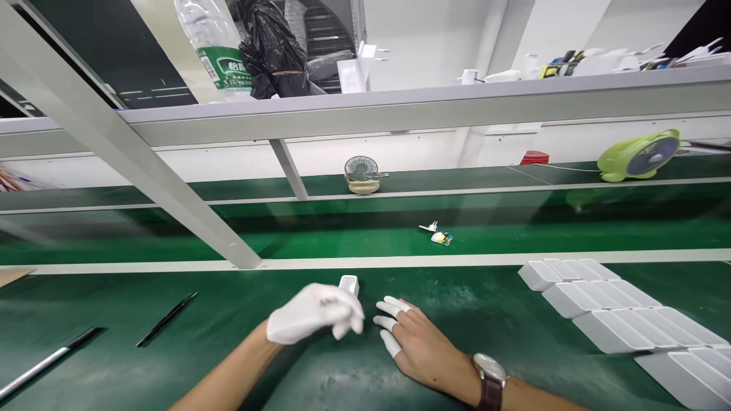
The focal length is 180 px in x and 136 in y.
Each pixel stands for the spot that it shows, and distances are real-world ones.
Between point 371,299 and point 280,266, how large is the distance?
10.52 inches

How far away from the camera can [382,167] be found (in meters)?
2.738

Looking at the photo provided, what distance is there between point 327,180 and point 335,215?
0.324 m

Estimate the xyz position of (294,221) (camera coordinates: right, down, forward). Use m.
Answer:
(-0.280, 0.070, 0.675)

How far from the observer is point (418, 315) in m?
0.318

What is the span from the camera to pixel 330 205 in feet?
2.625

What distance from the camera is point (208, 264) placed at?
19.54 inches

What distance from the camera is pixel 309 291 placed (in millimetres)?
258

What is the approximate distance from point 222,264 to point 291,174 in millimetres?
469

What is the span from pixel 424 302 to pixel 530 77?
0.538m

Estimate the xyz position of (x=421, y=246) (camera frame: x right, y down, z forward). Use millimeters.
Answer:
(155, 152, 521)

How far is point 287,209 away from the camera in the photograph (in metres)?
0.772

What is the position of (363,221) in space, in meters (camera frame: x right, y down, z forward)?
(-0.018, 0.072, 0.661)

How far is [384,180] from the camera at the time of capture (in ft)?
3.547

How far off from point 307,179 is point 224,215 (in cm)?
44.4

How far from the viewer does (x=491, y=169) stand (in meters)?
1.158

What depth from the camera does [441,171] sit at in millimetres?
1124
